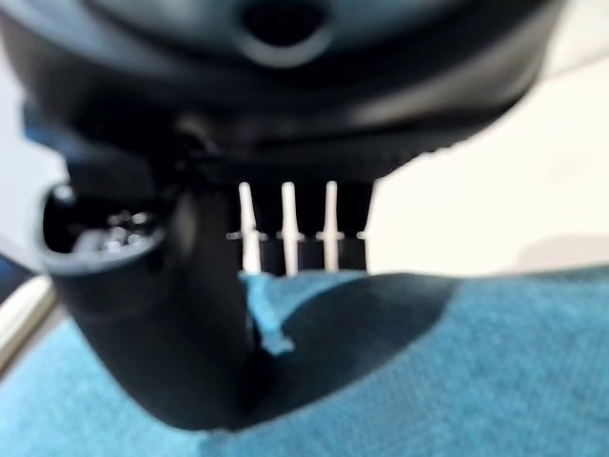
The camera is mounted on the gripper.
[request] Check which of the spot at pixel (14,360) and the spot at pixel (148,229) is farther from the camera.
[reply] The spot at pixel (14,360)
[request] what is distance of the spot at pixel (377,365) to the camera
(in millimeters)
[reply] 78 mm
[request] need distance the spot at pixel (14,360) to the spot at pixel (377,365)
(in millimeters)
[reply] 574 mm
[request] Find the distance between the spot at pixel (378,375) and the camera. (in millimeters)
[reply] 76 mm
[request] How far away from the viewer does the spot at pixel (410,353) sit, in millimeters?
[reply] 77 mm
[request] Please estimate how far the spot at pixel (211,94) lies from the spot at pixel (148,229). (in millimeters)
[reply] 30 mm
[request] Report the depth value at the spot at pixel (204,192). (in millimeters)
[reply] 68 mm
